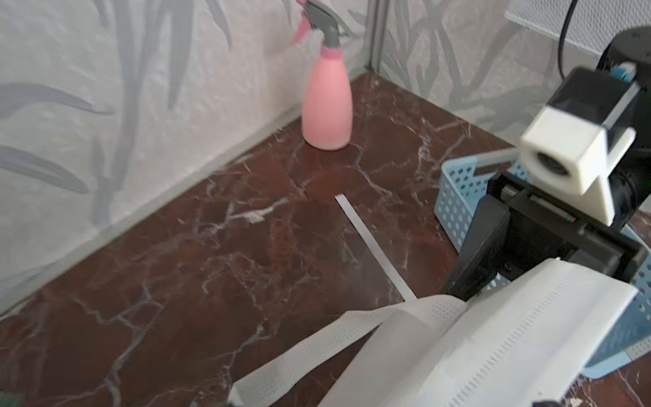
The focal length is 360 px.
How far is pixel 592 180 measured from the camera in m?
0.151

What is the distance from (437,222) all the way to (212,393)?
1.159 feet

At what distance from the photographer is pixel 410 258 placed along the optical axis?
1.602ft

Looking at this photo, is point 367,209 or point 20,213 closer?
point 20,213

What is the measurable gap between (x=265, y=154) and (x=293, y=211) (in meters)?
0.124

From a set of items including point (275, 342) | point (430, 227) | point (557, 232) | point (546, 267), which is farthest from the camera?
point (430, 227)

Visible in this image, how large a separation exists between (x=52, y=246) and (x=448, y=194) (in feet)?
1.612

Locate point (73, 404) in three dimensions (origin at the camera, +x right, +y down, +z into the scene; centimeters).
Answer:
(-22.8, 17.5, 37.4)

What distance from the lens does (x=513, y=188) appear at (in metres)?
0.229

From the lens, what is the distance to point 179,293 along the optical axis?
0.448 metres

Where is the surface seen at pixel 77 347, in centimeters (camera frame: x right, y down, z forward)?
(-24.4, 13.7, 40.8)

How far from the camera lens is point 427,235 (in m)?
0.515

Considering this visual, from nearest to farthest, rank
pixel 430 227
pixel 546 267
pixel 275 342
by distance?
pixel 546 267, pixel 275 342, pixel 430 227

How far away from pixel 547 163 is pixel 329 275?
0.338 metres

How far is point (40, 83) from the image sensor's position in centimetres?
40.7

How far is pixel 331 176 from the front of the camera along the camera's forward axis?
586 millimetres

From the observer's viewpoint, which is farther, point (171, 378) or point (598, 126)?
point (171, 378)

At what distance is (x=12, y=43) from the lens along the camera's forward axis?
378 mm

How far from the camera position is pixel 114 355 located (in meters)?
0.404

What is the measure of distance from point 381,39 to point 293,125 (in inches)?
12.57

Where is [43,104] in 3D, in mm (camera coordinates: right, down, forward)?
(-274, -92, 416)

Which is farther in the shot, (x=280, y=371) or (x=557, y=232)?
(x=280, y=371)

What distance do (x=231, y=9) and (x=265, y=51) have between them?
88 millimetres
